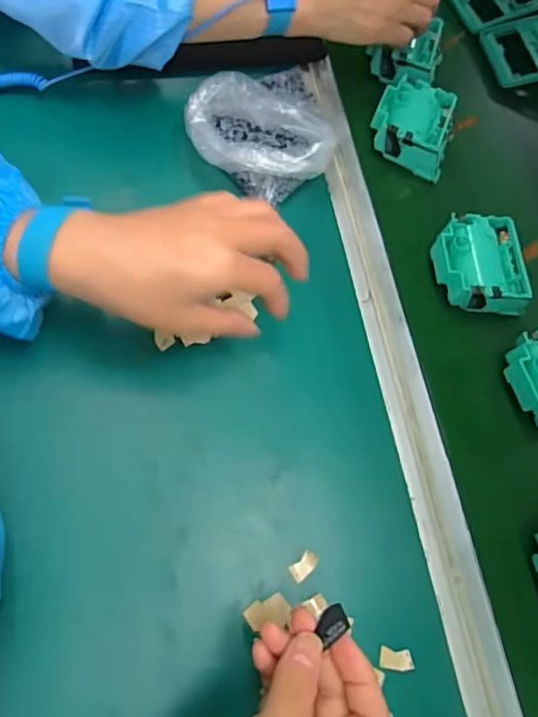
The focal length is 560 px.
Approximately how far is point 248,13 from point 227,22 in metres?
0.019

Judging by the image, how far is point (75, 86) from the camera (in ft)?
1.595

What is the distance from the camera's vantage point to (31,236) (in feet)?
1.016

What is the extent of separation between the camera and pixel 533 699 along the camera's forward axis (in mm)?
403

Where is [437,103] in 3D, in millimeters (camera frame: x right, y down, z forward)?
(153, -245, 521)

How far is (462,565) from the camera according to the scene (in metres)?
0.419

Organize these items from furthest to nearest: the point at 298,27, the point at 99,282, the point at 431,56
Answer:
the point at 431,56 → the point at 298,27 → the point at 99,282

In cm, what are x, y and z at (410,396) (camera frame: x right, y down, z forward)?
(10.1, 2.2, 44.4)

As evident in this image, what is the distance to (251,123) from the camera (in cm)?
48.7

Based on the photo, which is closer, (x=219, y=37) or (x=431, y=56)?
(x=219, y=37)

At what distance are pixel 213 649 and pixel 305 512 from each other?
0.105 metres

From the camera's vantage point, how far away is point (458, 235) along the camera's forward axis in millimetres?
475

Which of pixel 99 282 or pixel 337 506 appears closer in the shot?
pixel 99 282

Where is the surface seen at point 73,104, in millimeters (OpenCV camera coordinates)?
(-185, -241, 478)

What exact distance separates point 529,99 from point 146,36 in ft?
1.433

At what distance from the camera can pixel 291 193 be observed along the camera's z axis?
18.98 inches

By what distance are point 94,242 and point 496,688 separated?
37.1 cm

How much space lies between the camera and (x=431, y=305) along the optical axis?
1.659ft

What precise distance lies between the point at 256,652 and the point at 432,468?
0.601ft

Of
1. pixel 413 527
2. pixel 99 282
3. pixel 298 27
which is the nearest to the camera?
pixel 99 282

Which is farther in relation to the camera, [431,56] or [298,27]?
[431,56]

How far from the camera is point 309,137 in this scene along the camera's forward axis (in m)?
0.448

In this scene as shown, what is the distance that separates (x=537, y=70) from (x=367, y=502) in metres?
0.497
